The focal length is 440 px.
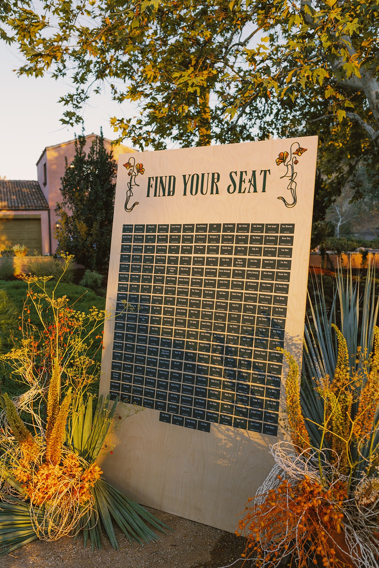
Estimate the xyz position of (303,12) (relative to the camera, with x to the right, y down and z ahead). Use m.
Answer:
(1.44, -3.43, 5.57)

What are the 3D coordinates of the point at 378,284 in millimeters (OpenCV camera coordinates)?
(3432, 16, 7992)

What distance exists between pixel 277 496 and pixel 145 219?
2269 mm

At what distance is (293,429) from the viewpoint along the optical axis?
2566 millimetres

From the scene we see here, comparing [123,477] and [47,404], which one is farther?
[123,477]

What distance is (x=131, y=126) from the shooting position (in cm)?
697

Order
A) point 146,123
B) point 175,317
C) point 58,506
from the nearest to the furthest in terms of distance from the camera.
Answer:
point 58,506 → point 175,317 → point 146,123

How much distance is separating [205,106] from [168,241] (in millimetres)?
4100

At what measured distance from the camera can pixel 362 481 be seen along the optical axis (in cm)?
233

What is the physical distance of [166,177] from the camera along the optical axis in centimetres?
360

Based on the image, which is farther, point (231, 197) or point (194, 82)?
point (194, 82)

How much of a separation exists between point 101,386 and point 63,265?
7.98 meters

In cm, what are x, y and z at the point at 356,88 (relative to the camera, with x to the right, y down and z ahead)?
(258, -301, 680)

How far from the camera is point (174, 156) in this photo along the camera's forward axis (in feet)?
11.7

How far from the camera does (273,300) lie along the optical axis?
3023 millimetres

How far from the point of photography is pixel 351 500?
7.71 feet

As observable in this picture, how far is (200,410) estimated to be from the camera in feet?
10.6

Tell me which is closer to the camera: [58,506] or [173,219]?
[58,506]

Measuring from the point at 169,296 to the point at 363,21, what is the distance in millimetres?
4119

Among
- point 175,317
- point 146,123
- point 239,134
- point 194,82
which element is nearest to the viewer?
point 175,317

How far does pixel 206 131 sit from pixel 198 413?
5287mm

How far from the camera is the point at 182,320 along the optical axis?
3.37 meters

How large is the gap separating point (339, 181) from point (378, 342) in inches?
354
